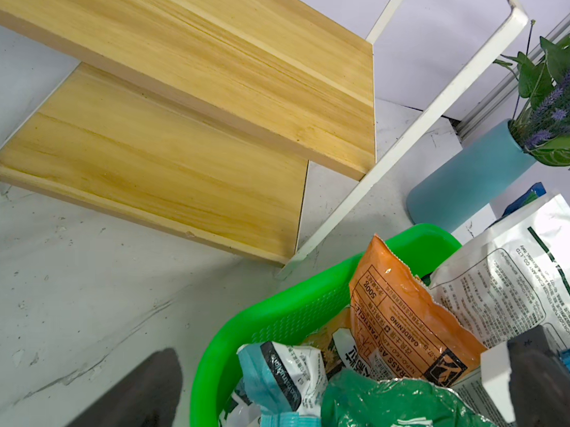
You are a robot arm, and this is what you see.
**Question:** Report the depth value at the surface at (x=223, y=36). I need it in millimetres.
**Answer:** 286 millimetres

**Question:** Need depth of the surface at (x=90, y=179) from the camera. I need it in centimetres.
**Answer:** 38 centimetres

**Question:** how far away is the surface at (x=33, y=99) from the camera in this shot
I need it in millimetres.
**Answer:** 438 millimetres

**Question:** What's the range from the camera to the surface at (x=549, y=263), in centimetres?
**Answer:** 27 centimetres

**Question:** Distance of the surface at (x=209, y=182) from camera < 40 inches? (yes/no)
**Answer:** Yes

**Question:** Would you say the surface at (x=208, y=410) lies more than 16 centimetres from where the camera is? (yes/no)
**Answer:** Yes

